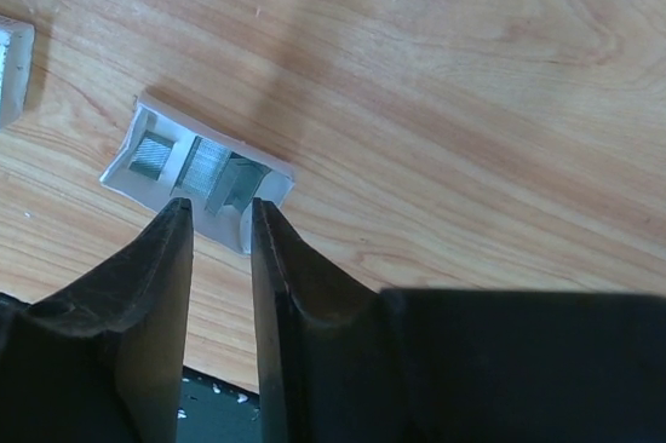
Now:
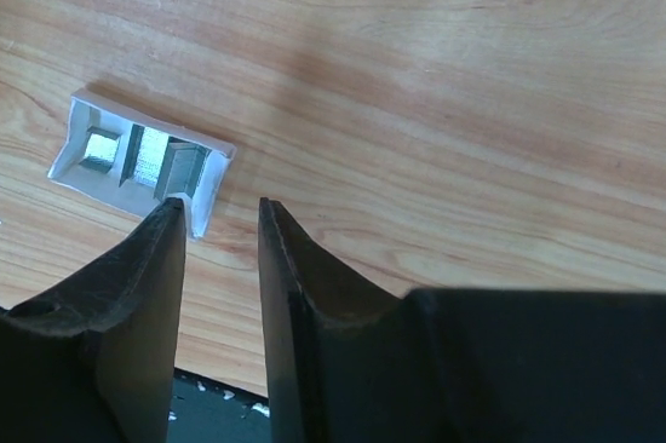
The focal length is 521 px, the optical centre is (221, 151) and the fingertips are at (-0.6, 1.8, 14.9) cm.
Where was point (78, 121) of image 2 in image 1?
[137, 126]
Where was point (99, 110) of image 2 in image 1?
[158, 116]
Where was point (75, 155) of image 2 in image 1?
[126, 159]
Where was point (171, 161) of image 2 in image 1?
[229, 175]
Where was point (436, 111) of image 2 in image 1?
[494, 155]
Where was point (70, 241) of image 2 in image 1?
[102, 241]
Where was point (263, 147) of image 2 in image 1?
[319, 169]
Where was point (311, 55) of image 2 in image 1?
[384, 86]
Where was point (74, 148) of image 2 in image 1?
[129, 152]
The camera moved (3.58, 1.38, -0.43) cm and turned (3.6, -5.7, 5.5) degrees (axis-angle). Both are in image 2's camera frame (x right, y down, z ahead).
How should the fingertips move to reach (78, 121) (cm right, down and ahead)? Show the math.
Match in image 1: (137, 126)
Lens distortion: small
Without the rotation = (137, 126) rotated by (-3.6, 5.7, -5.5) degrees = (189, 164)
Shift in x = 189 - 78 = 111 px
Pixels from centre = 189 - 221 = -32 px
Depth = (focal length × move right - pixels from centre × move ahead) / shift = (521 × 3.58 - (-32) × (-0.43)) / 111 = (1865.18 - 13.76) / 111 = 1851.42 / 111 = 16.7 cm
Right of the camera = (x - centre x) × depth / focal length = (78 - 221) × 16.7 / 521 = -4.6 cm
Down from the camera = (y - centre y) × depth / focal length = (121 - 151) × 16.7 / 521 = -1.0 cm
Offset = (right, down, depth) - fingertips = (-4.6, -1.0, 16.7) - (-0.6, 1.8, 14.9) = (-4.0, -2.8, 1.8) cm
Between the fingers? no
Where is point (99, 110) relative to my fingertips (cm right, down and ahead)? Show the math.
Match in image 1: (158, 116)
Lens distortion: small
Without the rotation = (158, 116) rotated by (-3.6, 5.7, -5.5) degrees = (209, 153)
Shift in x = 209 - 99 = 110 px
Pixels from centre = 209 - 221 = -12 px
Depth = (focal length × move right - pixels from centre × move ahead) / shift = (521 × 3.58 - (-12) × (-0.43)) / 110 = (1865.18 - 5.16) / 110 = 1860.02 / 110 = 16.9 cm
Right of the camera = (x - centre x) × depth / focal length = (99 - 221) × 16.9 / 521 = -4.0 cm
Down from the camera = (y - centre y) × depth / focal length = (110 - 151) × 16.9 / 521 = -1.3 cm
Offset = (right, down, depth) - fingertips = (-4.0, -1.3, 16.9) - (-0.6, 1.8, 14.9) = (-3.4, -3.1, 2.0) cm
Between the fingers? no
